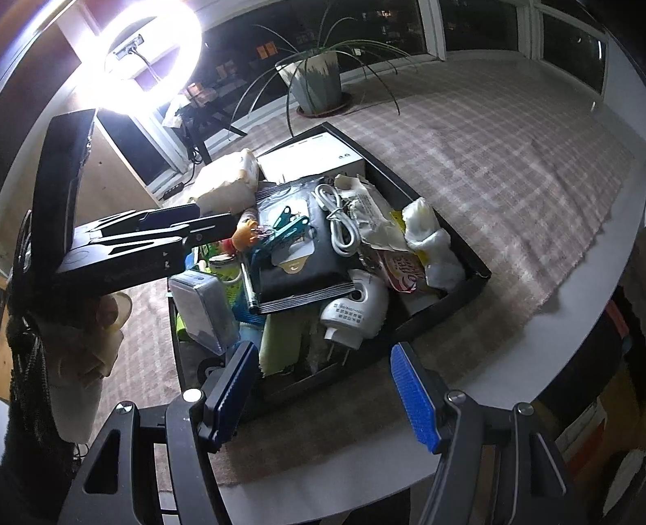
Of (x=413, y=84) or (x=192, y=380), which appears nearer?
(x=192, y=380)

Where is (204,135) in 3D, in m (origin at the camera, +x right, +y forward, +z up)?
(-0.317, 0.563, 0.349)

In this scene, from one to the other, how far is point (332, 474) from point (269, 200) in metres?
0.29

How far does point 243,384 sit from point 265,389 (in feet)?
0.46

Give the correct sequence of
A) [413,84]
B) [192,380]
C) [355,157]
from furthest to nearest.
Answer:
[413,84]
[355,157]
[192,380]

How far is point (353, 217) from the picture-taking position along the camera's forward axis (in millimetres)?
206

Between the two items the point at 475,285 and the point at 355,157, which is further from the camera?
the point at 355,157

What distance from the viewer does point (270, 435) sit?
0.21 metres

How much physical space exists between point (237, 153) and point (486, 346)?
38.2cm

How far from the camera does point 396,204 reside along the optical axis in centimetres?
28.3

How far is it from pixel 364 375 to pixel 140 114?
27.36 inches

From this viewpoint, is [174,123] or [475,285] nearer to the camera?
[475,285]

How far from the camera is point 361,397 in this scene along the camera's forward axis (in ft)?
0.69

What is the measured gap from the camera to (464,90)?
44.6 cm

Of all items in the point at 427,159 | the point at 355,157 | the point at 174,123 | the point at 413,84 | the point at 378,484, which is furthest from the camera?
the point at 413,84

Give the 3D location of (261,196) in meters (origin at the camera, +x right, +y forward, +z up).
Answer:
(-0.070, 0.275, 0.076)

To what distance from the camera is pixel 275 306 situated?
19.8 cm

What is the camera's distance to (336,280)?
196mm

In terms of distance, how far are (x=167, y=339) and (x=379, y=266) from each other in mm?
316

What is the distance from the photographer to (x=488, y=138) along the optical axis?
336 millimetres

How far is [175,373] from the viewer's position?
0.28 metres

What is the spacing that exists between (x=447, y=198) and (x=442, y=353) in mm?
198

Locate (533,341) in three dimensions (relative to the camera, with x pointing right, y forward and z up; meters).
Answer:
(0.216, 0.180, -0.076)
